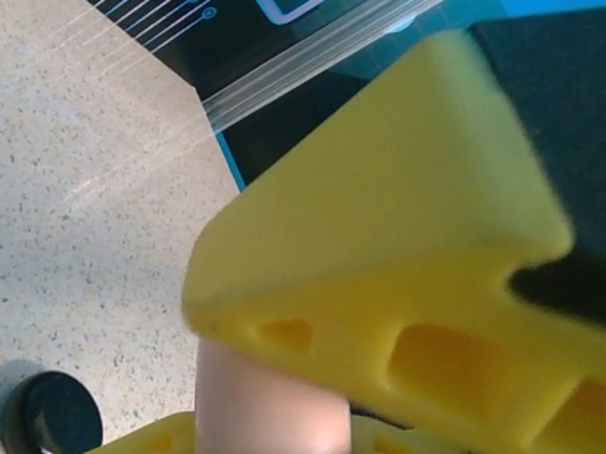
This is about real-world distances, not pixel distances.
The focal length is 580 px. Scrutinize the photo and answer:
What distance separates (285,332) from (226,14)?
2.277 feet

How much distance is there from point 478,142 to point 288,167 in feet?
0.075

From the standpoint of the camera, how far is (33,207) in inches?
12.86

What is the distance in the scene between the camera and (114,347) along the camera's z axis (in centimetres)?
33.4

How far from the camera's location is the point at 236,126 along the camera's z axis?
853mm

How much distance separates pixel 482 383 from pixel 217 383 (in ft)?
0.109

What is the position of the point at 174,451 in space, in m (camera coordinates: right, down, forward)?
(-0.017, 0.030, 0.076)

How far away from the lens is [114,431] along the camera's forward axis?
297 millimetres

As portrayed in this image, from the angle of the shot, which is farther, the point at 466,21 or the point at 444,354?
the point at 466,21

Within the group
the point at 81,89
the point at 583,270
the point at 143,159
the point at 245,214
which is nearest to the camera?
the point at 583,270

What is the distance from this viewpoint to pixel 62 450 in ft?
0.759

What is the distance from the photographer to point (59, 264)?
0.324 m

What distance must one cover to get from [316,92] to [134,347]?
1.813ft

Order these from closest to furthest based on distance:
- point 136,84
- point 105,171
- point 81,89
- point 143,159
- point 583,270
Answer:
point 583,270
point 105,171
point 81,89
point 143,159
point 136,84

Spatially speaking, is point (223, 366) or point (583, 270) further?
point (223, 366)

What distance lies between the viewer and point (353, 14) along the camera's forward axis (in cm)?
79.0

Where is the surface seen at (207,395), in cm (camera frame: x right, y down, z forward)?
(-1.2, 2.1, 7.0)

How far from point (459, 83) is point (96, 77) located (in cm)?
50.6

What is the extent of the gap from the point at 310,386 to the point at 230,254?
2.1cm

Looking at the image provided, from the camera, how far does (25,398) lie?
23.1cm

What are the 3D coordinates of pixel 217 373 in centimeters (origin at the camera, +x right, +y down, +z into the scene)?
(-1.1, 1.8, 7.0)

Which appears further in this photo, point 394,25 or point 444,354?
point 394,25

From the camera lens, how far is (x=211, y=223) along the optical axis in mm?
67
